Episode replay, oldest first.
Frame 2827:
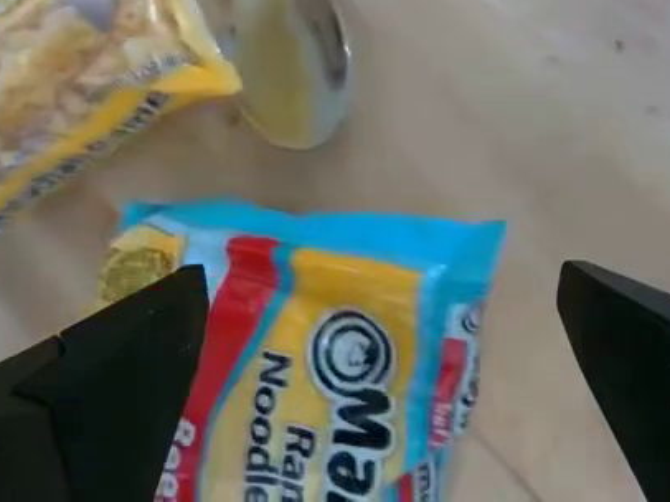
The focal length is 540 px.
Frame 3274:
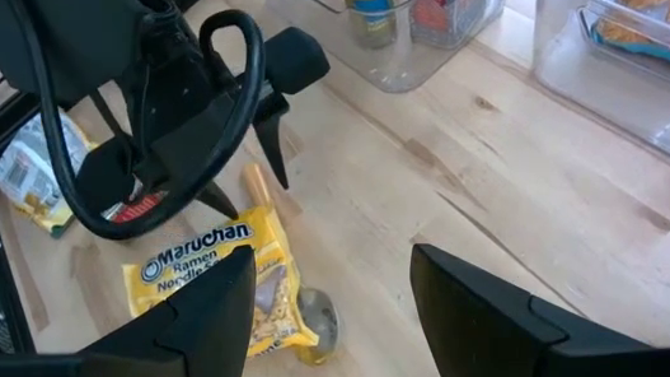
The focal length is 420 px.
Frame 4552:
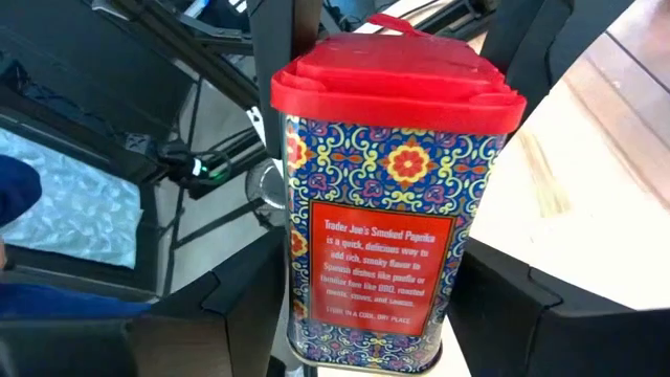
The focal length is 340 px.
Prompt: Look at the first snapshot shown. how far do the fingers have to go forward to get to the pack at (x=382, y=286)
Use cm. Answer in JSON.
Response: {"value_cm": 1.1}

